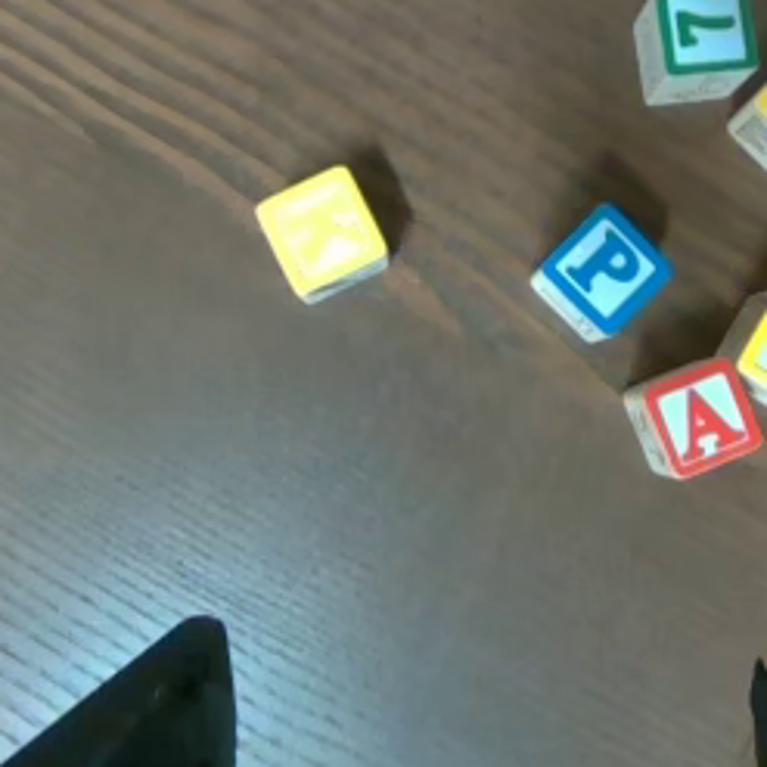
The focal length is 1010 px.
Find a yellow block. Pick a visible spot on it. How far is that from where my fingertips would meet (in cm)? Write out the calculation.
Where the fingertips would meet: at (478, 678), depth ≈ 9.5 cm
Yellow block: at (318, 225), depth ≈ 30.2 cm
Ahead = object depth − fingertip depth = 30.2 − 9.5 = 20.7 cm
Right of the fingertips ≈ -5.0 cm
Down from the fingertips ≈ -6.2 cm
Total distance = √(ahead² + right² + down²) = √(20.7² + (-5.0)² + (-6.2)²) = 22.2 cm
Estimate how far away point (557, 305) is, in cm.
32.0
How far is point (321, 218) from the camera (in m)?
0.302
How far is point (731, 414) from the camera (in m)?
0.306
